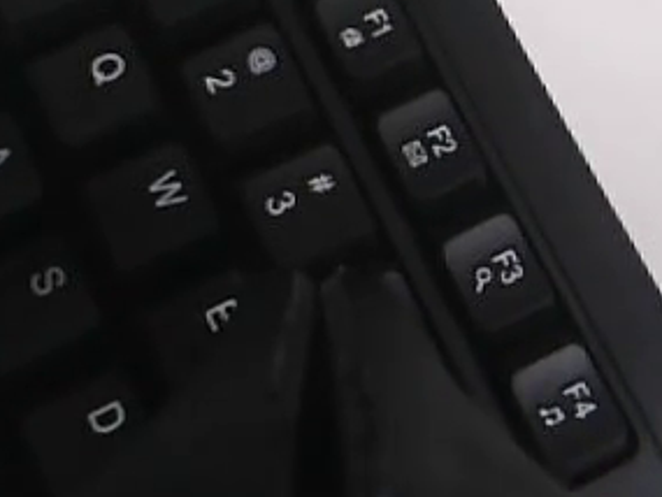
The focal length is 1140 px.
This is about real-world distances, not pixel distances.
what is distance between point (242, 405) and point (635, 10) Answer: roughly 12.2 centimetres
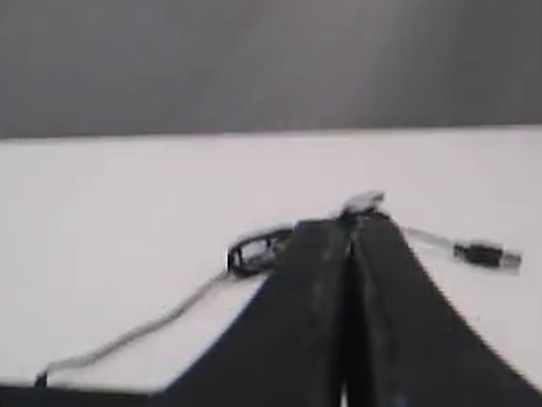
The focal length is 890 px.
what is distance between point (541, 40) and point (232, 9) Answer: roughly 40.2 centimetres
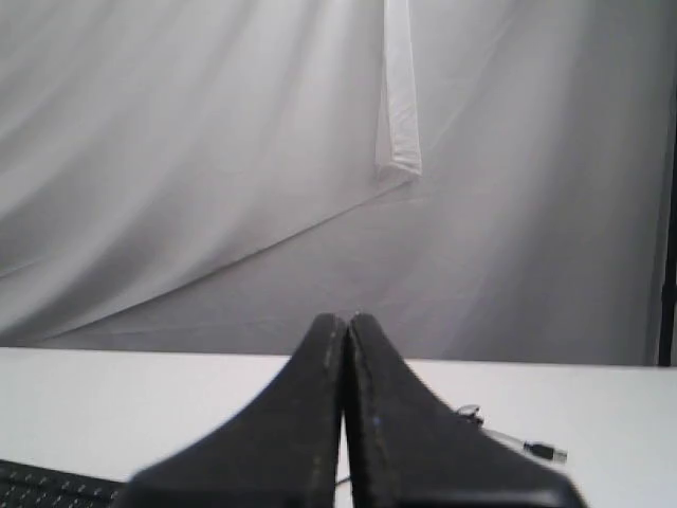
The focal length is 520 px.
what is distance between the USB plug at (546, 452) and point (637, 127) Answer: roughly 74.7 centimetres
